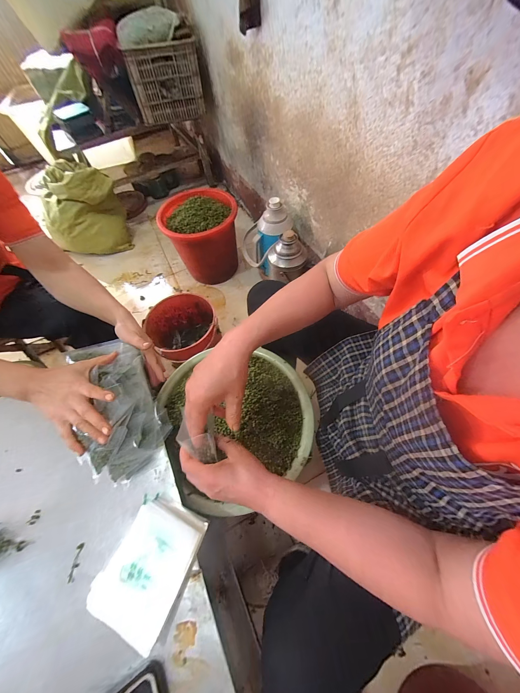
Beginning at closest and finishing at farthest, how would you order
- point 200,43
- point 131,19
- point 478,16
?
point 478,16, point 131,19, point 200,43

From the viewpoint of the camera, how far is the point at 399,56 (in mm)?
470

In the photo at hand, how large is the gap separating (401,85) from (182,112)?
54.94 inches

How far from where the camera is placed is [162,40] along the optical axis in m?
1.12

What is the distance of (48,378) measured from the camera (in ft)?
1.35

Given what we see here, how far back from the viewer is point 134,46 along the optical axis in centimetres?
110.3

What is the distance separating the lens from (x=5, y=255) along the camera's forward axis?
60.4 cm

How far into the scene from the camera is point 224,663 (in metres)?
0.32

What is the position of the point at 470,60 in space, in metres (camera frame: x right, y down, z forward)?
(0.344, -0.468, 0.385)

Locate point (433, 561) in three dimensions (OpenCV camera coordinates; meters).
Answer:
(0.184, 0.229, 0.250)

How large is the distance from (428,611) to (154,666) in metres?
0.36

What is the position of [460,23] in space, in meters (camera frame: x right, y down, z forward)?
(0.324, -0.521, 0.379)

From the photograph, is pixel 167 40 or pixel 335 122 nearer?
pixel 335 122

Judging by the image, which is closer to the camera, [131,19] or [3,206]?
[3,206]

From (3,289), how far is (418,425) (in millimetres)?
1010

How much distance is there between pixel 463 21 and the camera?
14.78 inches

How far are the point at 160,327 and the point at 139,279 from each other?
0.62 meters

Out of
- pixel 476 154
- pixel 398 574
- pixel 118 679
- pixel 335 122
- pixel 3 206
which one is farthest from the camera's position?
pixel 335 122

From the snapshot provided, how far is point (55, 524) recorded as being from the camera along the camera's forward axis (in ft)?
1.37

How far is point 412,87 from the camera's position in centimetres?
47.2

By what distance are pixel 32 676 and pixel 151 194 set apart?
8.211 feet

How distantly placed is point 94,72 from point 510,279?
1.98m

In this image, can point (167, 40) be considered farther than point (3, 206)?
Yes
